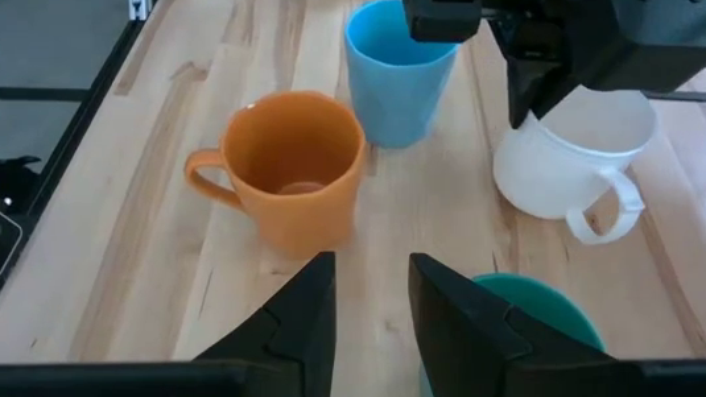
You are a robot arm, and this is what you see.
Prompt: Need the farther of the wooden tabletop at x=186, y=81 and the point at x=21, y=284 from the camera.
Response: the wooden tabletop at x=186, y=81

Prompt: I'd like the distance from the camera to the point at x=681, y=252. In cm, please.
Response: 32.4 cm

Prompt: Looking at this photo, what's the depth of the point at x=363, y=381? In cm, please.
Response: 27.2 cm

Prompt: Can you tell how far the orange mug at x=296, y=172 is from the camera? In cm, please.
Response: 32.5 cm

Prompt: Distance of the orange mug at x=296, y=172 relative to the wooden tabletop at x=186, y=81? In cm, please.
Response: 19.1 cm

Prompt: Can you measure the point at x=681, y=252 to the point at x=363, y=381? In cm, please.
Response: 25.8 cm

